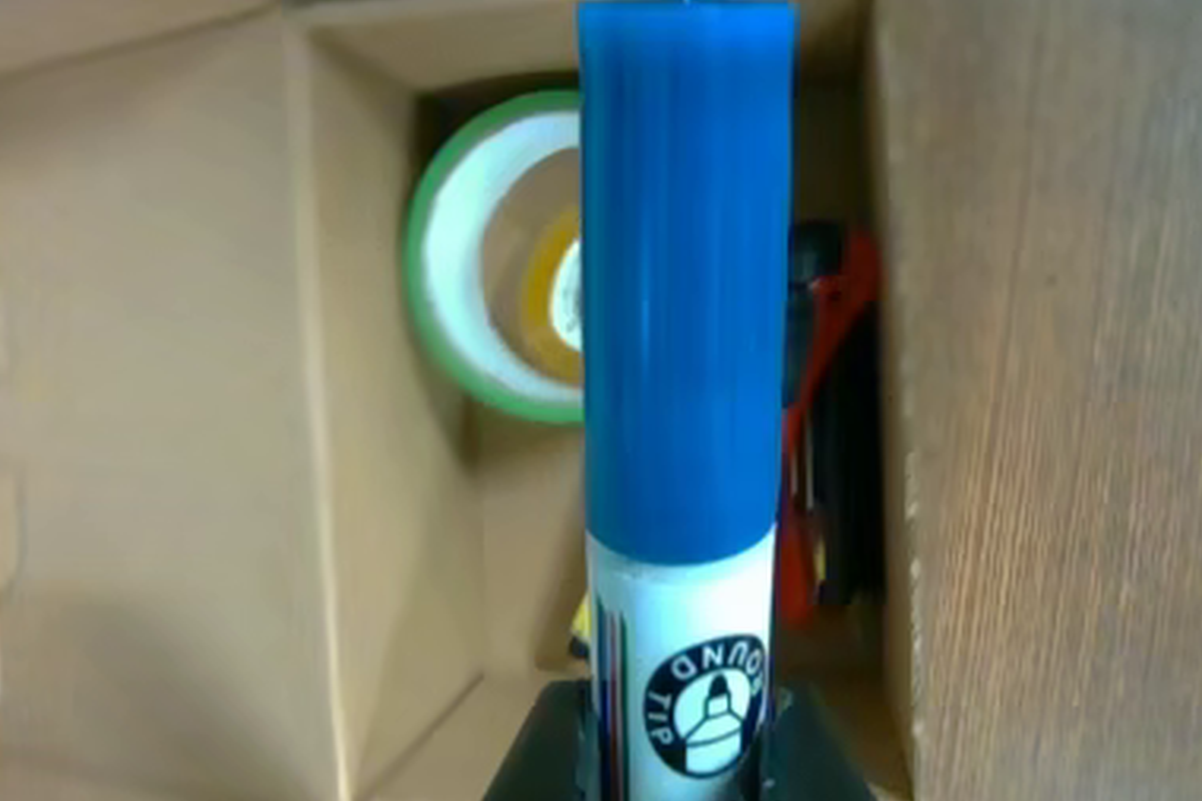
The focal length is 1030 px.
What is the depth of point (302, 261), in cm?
24.4
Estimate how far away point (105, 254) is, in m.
0.27
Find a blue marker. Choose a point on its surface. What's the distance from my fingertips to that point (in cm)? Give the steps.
Where the fingertips would meet: pixel (678, 730), depth ≈ 9.5 cm
Blue marker: pixel (681, 58), depth ≈ 6.7 cm
Forward = object depth − fingertip depth = 6.7 − 9.5 = -2.8 cm
Right of the fingertips ≈ 0.0 cm
Down from the fingertips ≈ -5.4 cm
Total distance = √(forward² + right² + down²) = √((-2.8)² + 0.0² + (-5.4)²) = 6.1 cm
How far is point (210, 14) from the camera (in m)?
0.25
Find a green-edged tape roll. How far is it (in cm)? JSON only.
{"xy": [520, 131], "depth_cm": 29.7}
